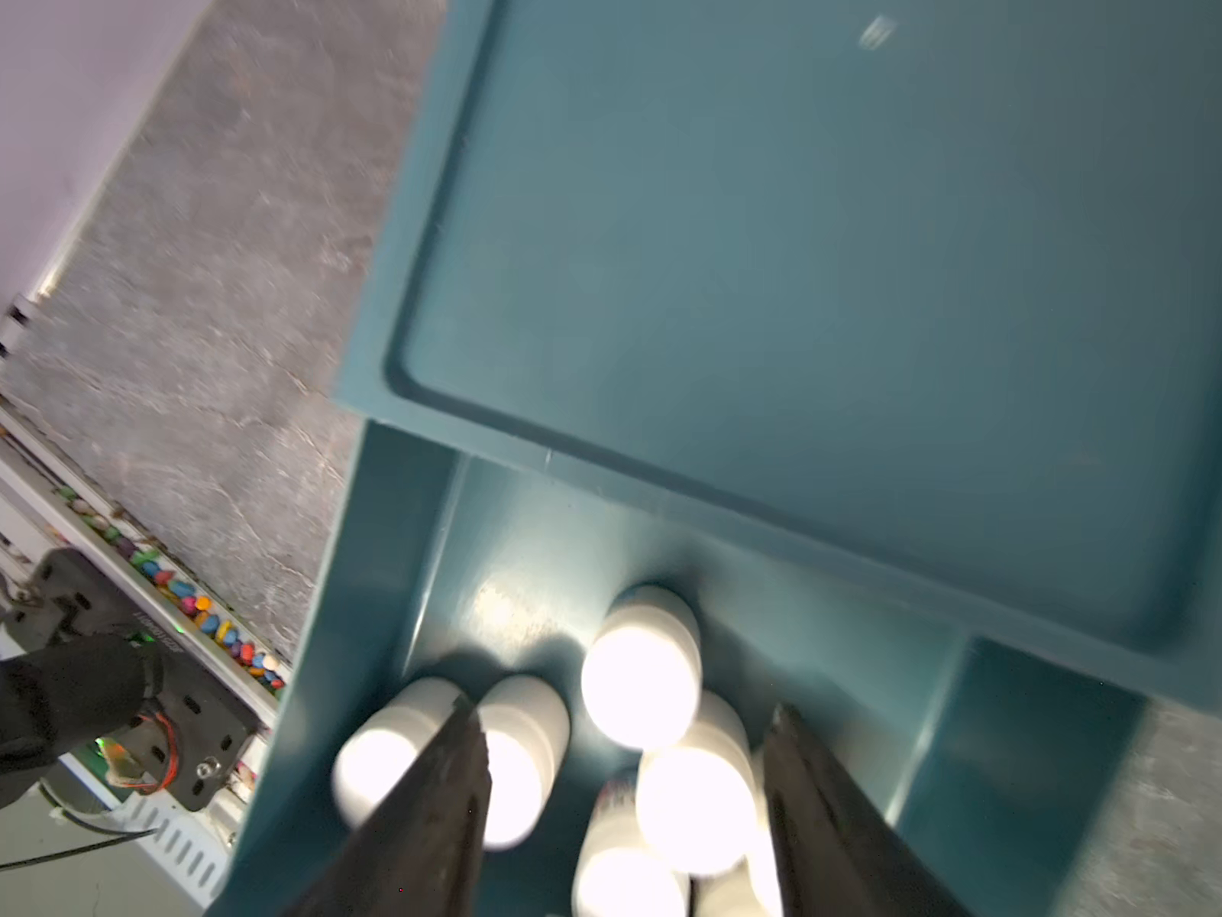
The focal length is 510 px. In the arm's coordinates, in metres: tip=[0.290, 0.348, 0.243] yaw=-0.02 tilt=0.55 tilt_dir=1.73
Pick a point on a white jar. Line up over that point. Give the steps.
White jar: pixel (640, 666)
Spot straight below the gripper: (639, 658)
Gap right in the image ≈ 0.001 m
Gap up in the image ≈ -0.002 m
Image right, in the arm's axes = (cos(yaw), sin(yaw)) = (cos(-0.02), sin(-0.02)) = (1.000, -0.020)
Image up, in the arm's axes = (-sin(yaw), cos(yaw)) = (0.020, 1.000)
Move = gap right × image right + gap up × image up = 0.001 × (1.000, -0.020) + (-0.002) × (0.020, 1.000) = (0.001, -0.002) m
New position = tip + move = (0.290, 0.348) + (0.001, -0.002) = (0.291, 0.346) m
Length of the move = √(0.001² + (-0.002)²) = 0.002 m
Already lined up (within 0.02 m)? 0.002 < 0.02, so yes
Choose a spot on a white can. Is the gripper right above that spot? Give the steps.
White can: pixel (522, 711)
Spot straight below the gripper: (639, 658)
Gap right in the image ≈ -0.037 m
Gap up in the image ≈ -0.021 m
Image right, in the arm's axes = (cos(yaw), sin(yaw)) = (cos(-0.02), sin(-0.02)) = (1.000, -0.020)
Image up, in the arm's axes = (-sin(yaw), cos(yaw)) = (0.020, 1.000)
Move = gap right × image right + gap up × image up = -0.037 × (1.000, -0.020) + (-0.021) × (0.020, 1.000) = (-0.037, -0.020) m
New position = tip + move = (0.290, 0.348) + (-0.037, -0.020) = (0.253, 0.328) m
Length of the move = √((-0.037)² + (-0.020)²) = 0.042 m
Lined up (within 0.02 m)? 0.042 ≥ 0.02, so no
